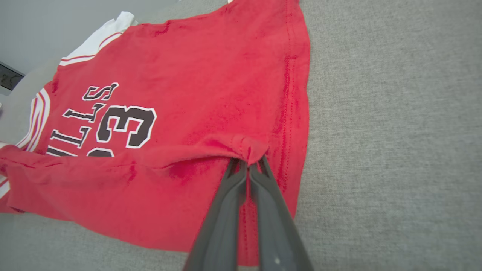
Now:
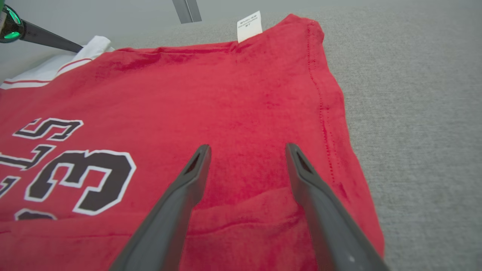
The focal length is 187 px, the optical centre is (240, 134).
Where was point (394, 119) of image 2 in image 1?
[350, 134]
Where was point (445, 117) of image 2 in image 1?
[410, 127]
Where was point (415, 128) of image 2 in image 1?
[371, 144]
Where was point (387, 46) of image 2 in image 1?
[369, 25]
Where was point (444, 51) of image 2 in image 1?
[440, 25]
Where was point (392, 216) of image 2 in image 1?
[324, 239]
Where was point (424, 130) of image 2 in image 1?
[380, 146]
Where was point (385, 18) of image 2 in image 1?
out of view
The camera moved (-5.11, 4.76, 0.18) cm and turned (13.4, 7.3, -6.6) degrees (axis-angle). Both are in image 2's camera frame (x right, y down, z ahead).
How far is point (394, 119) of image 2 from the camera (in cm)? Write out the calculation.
Match in image 1: (350, 134)
Lens distortion: small
Corrected for the turn = (350, 134) rotated by (-13.4, -7.3, 6.6) degrees = (320, 188)
Parallax in x = 320 - 394 = -74 px
Pixels from centre = 320 - 240 = 80 px
Depth = (focal length * move right - pixels from centre * move ahead) / parallax = (187 * (-5.11) - 80 * 0.18) / (-74) = (-955.57 - 14.4) / (-74) = -969.97 / (-74) = 13.1 cm
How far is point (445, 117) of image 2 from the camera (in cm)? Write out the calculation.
Match in image 1: (410, 127)
Lens distortion: too large to triangulate
Depth ≈ 12.3 cm
